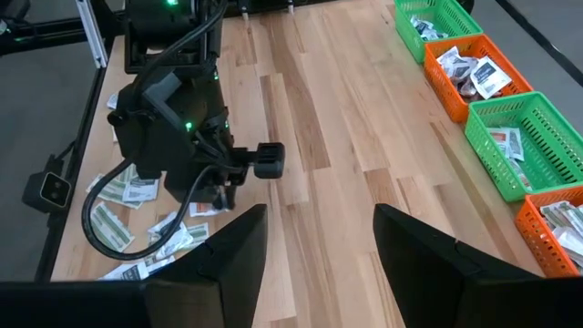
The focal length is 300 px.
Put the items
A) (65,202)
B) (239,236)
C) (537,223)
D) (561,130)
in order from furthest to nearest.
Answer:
(65,202) → (561,130) → (537,223) → (239,236)

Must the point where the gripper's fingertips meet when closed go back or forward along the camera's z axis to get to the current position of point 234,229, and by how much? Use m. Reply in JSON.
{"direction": "back", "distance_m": 0.027}

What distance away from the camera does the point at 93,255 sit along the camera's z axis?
398 millimetres

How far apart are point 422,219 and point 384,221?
1.122ft

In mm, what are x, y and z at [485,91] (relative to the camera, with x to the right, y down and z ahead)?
(294, -113, 458)

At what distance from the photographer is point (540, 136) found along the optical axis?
43.3 cm

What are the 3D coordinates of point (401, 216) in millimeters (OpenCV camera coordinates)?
(32, 16, 91)

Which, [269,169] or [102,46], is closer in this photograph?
[269,169]

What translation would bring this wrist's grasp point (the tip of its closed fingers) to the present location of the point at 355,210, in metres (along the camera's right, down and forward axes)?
(0.071, 0.047, 0.303)

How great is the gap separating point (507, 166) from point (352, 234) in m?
0.22

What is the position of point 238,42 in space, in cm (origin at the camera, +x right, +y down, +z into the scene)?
(-12.7, -26.2, 63.6)

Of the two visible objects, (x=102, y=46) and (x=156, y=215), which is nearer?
(x=156, y=215)

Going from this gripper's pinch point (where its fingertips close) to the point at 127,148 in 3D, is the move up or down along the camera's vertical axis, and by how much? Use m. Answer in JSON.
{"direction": "up", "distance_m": 0.032}

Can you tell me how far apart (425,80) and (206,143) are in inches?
16.76

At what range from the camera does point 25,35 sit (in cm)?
65.9

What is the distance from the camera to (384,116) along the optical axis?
1.643 ft

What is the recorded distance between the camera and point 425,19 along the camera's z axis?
622mm

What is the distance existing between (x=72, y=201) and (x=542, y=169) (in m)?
0.70

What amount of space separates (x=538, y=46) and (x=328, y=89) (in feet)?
6.60

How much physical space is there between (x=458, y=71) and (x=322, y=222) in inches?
13.38

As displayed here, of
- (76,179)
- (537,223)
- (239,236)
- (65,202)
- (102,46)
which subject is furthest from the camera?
(102,46)

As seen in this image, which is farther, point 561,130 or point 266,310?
point 561,130

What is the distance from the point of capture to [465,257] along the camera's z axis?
6.5 centimetres

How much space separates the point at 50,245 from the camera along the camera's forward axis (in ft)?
1.34

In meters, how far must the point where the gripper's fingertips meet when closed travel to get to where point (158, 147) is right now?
0.21

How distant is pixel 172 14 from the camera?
0.26 meters

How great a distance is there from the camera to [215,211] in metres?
0.42
